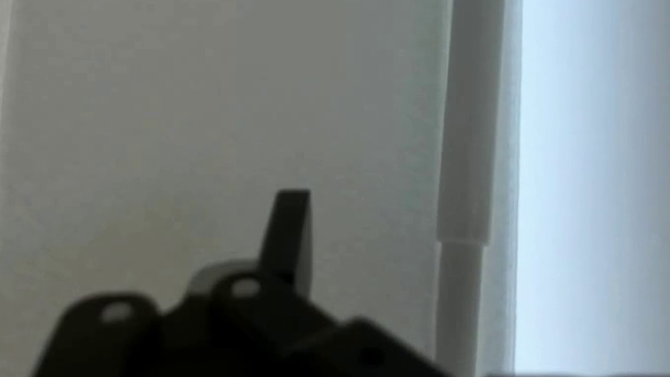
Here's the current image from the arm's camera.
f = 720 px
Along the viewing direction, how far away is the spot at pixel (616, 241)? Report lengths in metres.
0.211 metres
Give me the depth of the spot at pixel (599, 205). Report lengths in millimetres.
214 millimetres
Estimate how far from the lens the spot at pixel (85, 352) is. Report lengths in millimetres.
102 millimetres
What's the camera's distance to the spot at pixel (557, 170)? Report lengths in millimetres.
216 millimetres
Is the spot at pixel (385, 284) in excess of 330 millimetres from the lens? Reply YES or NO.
NO
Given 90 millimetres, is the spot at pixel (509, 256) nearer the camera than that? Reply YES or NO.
NO
